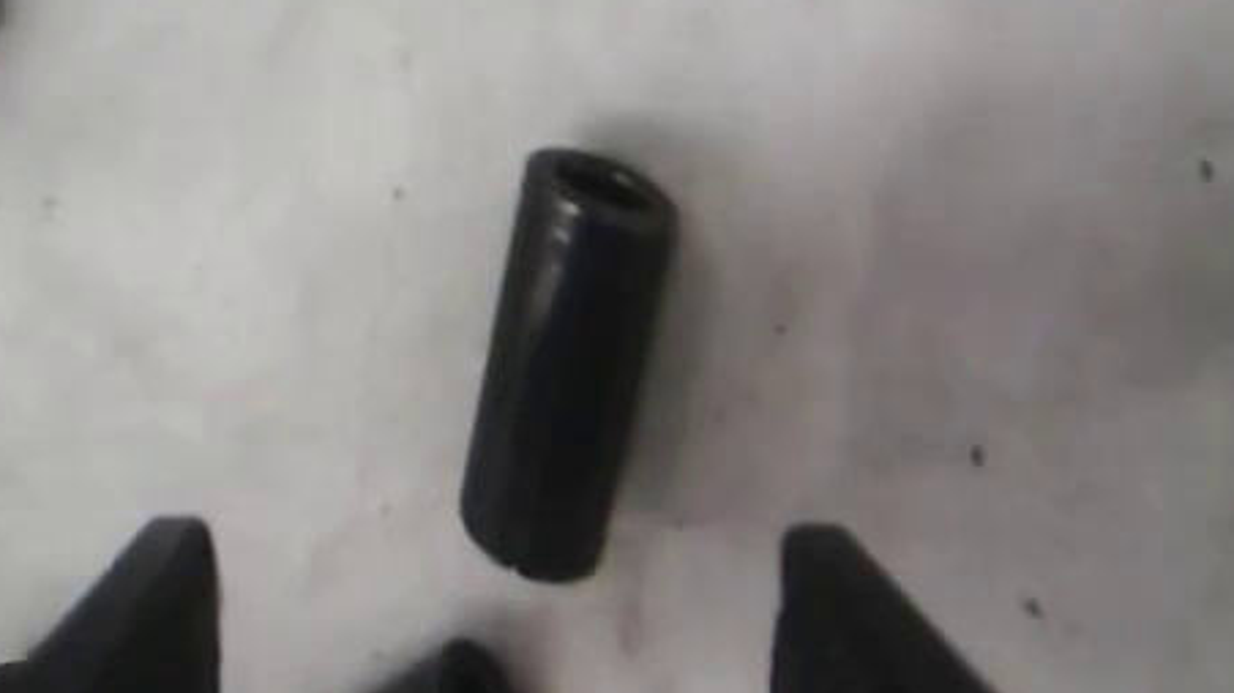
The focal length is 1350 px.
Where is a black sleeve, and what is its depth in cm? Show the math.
Position in the image: (569, 361)
Edges: (526, 576), (609, 158)
Size in the image = sqrt((609 - 526)^2 + (576 - 158)^2) = 426 px
True size: about 4.4 cm
Depth = focal length * true size / size in the image = 1350 * 4.4 / 426 = 13.9 cm
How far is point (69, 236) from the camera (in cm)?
17.0
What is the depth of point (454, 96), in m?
0.148
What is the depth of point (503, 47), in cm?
14.5
